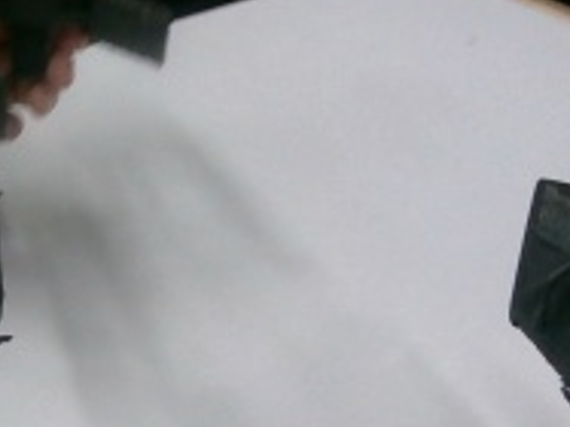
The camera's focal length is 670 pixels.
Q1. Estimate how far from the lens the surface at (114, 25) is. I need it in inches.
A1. It's roughly 10.9 in from the lens.

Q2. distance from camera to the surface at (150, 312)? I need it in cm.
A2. About 33.0 cm from the camera.

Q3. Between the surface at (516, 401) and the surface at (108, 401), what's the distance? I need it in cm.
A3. approx 17.2 cm

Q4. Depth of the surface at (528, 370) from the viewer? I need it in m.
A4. It's 0.302 m away.

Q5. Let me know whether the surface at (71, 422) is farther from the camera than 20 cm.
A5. Yes.

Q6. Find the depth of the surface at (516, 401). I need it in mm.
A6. Roughly 291 mm.

